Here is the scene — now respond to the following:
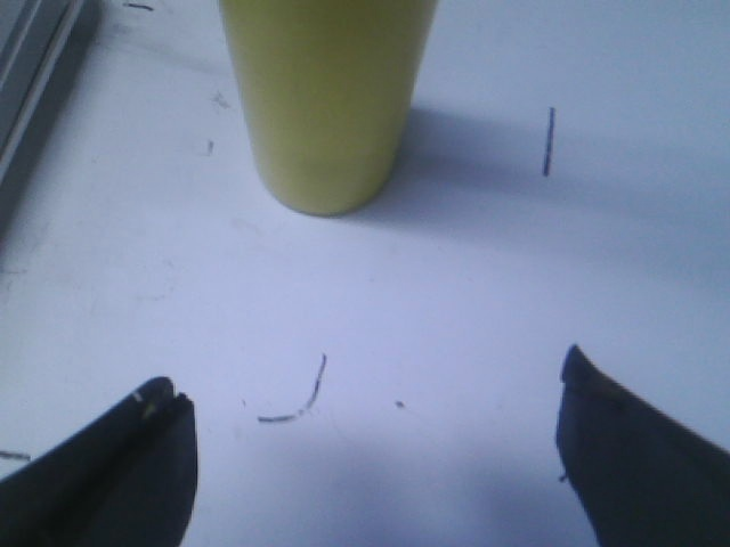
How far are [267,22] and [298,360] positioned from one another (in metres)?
0.129

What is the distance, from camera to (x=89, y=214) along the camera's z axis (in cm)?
23.5

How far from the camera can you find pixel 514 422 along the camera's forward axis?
0.219m

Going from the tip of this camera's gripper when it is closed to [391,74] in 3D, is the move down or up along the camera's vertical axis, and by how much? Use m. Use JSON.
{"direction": "up", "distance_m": 0.087}

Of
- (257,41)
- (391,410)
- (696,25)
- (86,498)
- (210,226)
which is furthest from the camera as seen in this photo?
(696,25)

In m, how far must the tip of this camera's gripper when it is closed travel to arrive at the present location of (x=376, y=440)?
0.103

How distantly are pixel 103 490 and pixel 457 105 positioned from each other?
227 millimetres

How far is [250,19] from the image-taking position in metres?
0.136

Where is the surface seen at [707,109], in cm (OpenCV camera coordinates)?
(16.4, -7.3, 27.3)

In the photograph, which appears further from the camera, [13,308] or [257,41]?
[13,308]

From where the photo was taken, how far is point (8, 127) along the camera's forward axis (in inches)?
8.72

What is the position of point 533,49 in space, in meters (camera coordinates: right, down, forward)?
(0.081, -0.105, 0.279)

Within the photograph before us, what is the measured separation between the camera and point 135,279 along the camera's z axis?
227mm

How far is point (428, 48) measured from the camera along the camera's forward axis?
275 mm

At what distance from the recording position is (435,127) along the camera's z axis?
26.0cm

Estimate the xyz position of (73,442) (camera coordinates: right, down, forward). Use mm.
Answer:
(-46, 28, 88)

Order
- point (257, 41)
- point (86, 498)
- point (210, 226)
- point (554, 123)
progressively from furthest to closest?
point (554, 123) > point (210, 226) > point (257, 41) > point (86, 498)

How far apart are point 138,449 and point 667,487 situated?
81 mm

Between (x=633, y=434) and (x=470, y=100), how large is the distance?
8.14 inches

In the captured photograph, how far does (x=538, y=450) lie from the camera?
216 mm

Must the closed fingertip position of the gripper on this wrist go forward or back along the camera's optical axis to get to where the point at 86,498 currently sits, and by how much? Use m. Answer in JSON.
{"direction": "back", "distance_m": 0.039}

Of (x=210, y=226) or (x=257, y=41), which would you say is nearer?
(x=257, y=41)

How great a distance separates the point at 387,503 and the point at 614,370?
105mm

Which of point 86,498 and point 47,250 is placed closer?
point 86,498

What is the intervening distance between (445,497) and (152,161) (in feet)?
0.603

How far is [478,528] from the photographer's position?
0.676ft

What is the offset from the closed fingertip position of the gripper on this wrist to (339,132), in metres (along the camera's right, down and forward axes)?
(-0.010, -0.074, 0.066)
